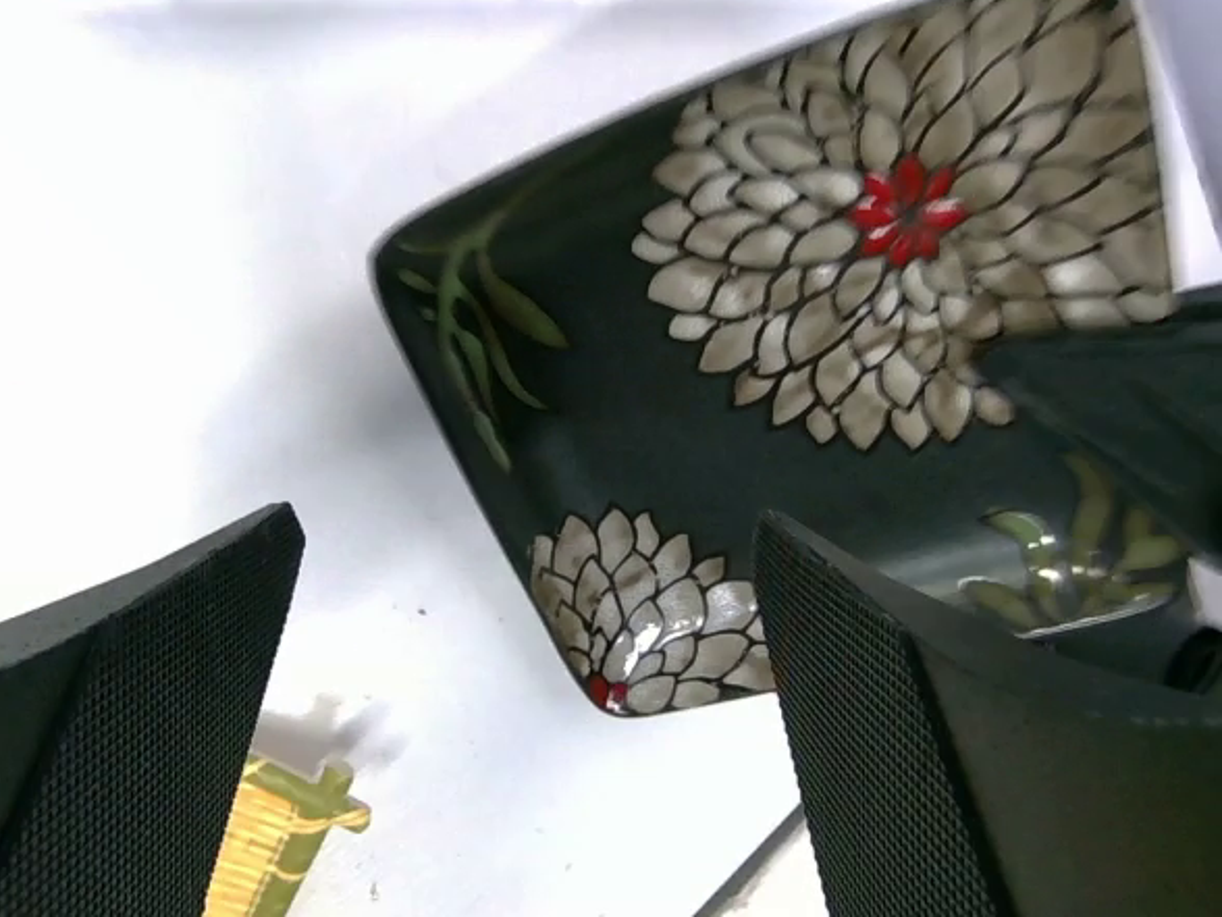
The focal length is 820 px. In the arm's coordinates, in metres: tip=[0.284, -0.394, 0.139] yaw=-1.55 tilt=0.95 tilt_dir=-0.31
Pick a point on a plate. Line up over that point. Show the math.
Plate: pixel (707, 315)
Where the gripper would land: (378, 474)
Offset right in the picture ≈ 0.072 m
Offset up in the picture ≈ 0.048 m
Picture right, in the arm's axes = (cos(yaw), sin(yaw)) = (cos(-1.55), sin(-1.55)) = (0.021, -1.000)
Picture up, in the arm's axes = (-sin(yaw), cos(yaw)) = (1.000, 0.021)
Move = offset right × picture right + offset up × picture up = 0.072 × (0.021, -1.000) + 0.048 × (1.000, 0.021) = (0.050, -0.071) m
Target = tip + move = (0.284, -0.394) + (0.050, -0.071) = (0.334, -0.465) m
Distance to move = √(0.050² + (-0.071)²) = 0.087 m
Lined up already (within 0.02 m)? 0.087 ≥ 0.02, so no
